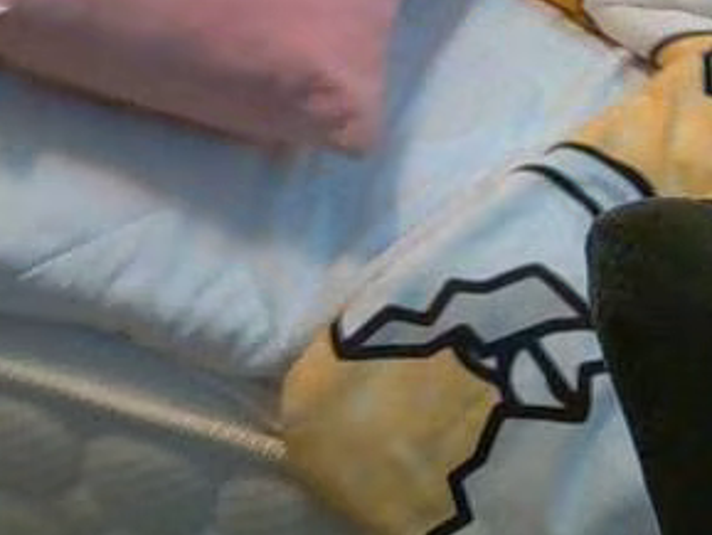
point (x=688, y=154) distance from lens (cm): 44.9
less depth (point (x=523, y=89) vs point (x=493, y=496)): point (x=493, y=496)
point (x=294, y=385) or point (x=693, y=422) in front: point (x=693, y=422)
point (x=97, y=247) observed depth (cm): 46.0
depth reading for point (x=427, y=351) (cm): 42.0
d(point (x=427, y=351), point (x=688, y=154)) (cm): 14.1
